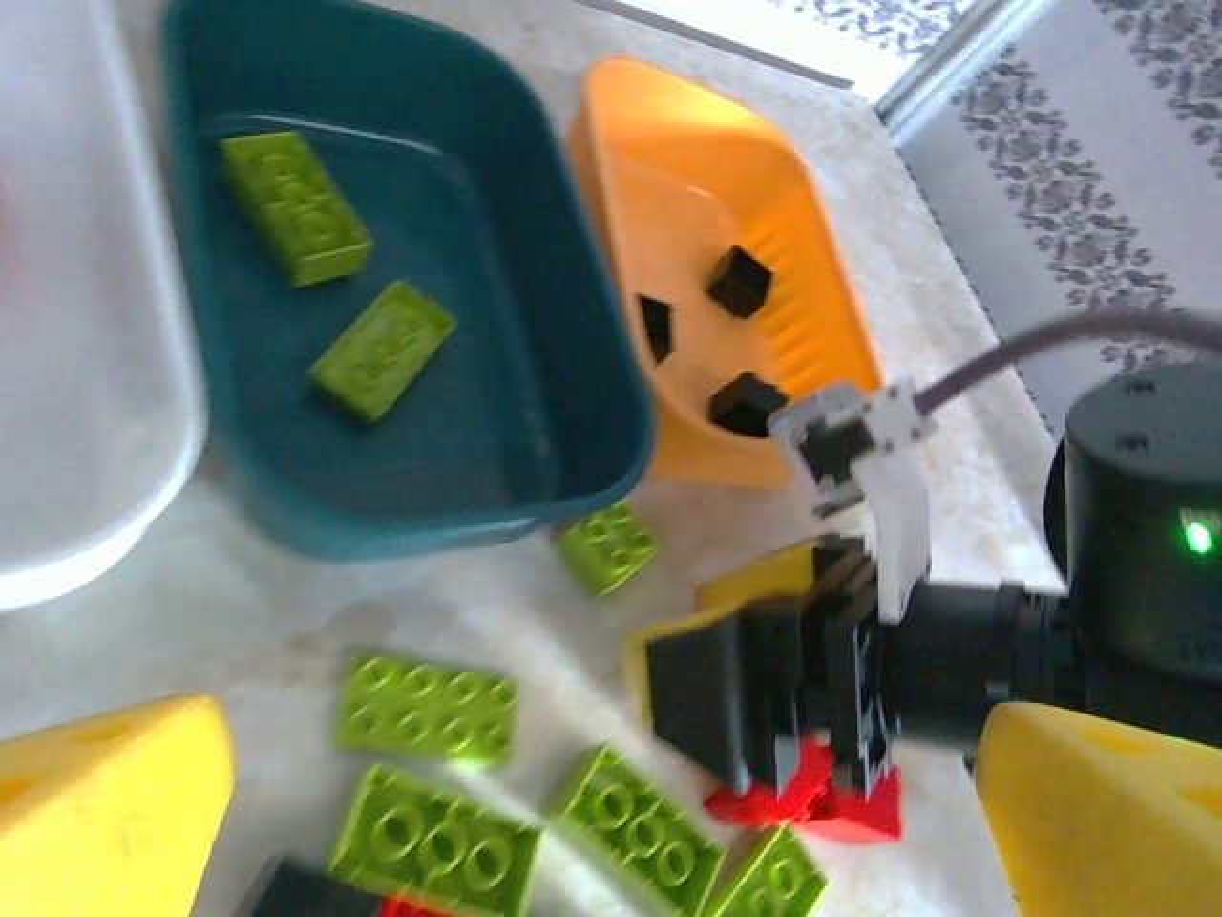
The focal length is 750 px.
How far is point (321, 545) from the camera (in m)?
0.260
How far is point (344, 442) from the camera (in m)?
0.301
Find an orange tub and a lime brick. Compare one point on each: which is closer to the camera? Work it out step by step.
Orange tub: at (684, 176), depth: about 48.7 cm
Lime brick: at (294, 205), depth: about 31.2 cm
Comparison: 31.2 < 48.7
Answer: lime brick
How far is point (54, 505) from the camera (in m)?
0.242
